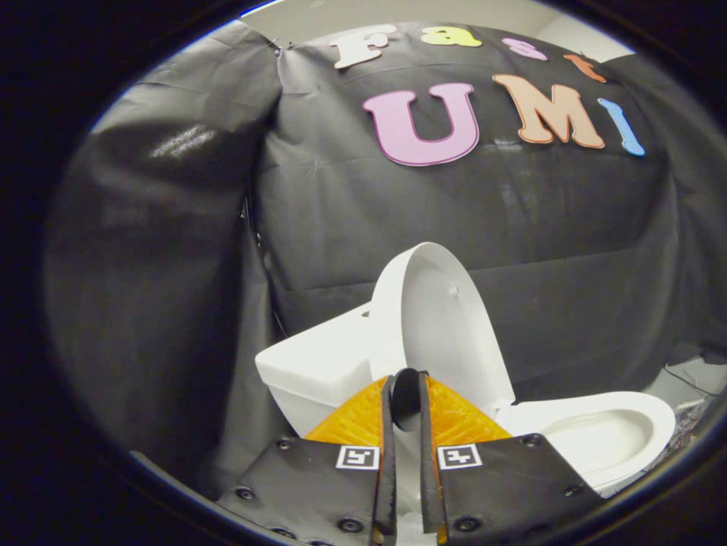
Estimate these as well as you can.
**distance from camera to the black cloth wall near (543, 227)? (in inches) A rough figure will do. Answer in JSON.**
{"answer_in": 20}

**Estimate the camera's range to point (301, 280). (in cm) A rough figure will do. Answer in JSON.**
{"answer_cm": 61}

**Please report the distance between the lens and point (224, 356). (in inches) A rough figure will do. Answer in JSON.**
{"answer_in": 14}

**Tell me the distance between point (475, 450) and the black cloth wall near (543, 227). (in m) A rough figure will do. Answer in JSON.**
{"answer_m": 0.64}

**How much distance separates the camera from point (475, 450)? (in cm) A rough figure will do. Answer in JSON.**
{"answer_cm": 5}

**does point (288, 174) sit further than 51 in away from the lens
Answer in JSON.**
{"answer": false}

